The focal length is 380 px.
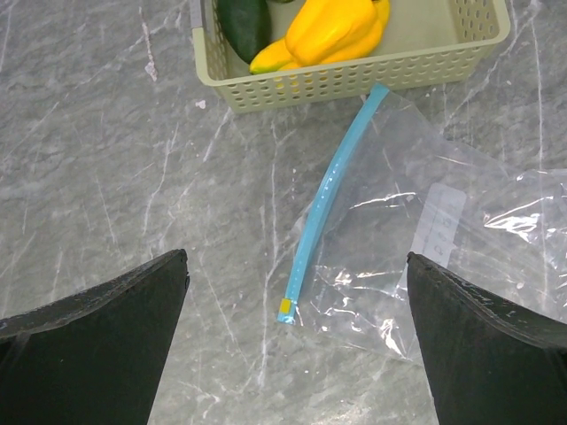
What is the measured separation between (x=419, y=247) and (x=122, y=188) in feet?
1.089

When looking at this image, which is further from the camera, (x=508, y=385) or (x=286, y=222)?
(x=286, y=222)

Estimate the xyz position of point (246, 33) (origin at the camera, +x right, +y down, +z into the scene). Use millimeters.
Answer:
(-38, -191, 412)

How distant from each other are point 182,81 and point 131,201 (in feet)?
0.498

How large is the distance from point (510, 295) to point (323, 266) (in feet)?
0.631

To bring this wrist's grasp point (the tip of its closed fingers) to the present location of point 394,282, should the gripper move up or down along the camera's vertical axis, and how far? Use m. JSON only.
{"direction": "down", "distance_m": 0.053}

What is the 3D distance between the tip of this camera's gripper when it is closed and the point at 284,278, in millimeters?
257

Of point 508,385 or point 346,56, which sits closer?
point 508,385

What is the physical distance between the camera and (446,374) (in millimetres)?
103

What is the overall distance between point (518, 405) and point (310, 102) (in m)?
0.401

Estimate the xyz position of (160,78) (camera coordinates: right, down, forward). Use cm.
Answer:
(-14.4, -15.9, 46.3)

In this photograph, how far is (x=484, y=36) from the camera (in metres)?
0.366

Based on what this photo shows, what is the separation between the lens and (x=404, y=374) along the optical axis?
369mm

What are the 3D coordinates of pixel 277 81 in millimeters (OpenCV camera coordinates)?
(-5, -127, 372)

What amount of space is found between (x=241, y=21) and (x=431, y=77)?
0.212m

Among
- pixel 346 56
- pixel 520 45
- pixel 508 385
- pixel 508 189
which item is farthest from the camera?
pixel 520 45

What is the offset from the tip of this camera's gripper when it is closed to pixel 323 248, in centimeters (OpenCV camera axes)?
(3.8, 1.9, 25.3)

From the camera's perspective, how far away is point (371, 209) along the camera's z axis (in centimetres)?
40.4

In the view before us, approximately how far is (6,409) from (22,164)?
47.8 cm

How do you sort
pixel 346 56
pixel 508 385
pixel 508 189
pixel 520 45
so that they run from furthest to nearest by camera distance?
pixel 520 45 > pixel 508 189 > pixel 346 56 > pixel 508 385

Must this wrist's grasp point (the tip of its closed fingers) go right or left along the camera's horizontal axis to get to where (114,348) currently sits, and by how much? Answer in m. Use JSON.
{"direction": "left", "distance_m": 0.047}

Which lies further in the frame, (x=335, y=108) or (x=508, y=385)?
(x=335, y=108)

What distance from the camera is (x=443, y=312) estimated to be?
0.345ft

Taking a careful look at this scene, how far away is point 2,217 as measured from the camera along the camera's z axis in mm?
451

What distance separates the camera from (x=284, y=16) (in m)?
0.459

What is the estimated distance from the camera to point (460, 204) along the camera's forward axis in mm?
394

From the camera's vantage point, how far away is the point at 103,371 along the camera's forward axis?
9.4cm
